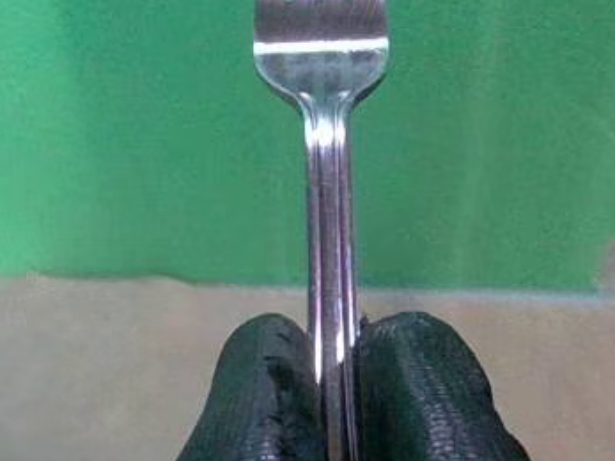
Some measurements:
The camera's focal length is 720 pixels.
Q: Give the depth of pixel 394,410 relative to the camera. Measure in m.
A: That's 0.072m.
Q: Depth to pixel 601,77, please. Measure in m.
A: I'd estimate 0.312m.
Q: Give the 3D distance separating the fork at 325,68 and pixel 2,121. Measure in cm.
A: The distance is about 26.4cm.
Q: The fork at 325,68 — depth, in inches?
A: Roughly 4.9in from the viewpoint.
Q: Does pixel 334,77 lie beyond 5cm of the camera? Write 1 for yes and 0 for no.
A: 1
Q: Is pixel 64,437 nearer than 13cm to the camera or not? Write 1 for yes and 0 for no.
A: 0
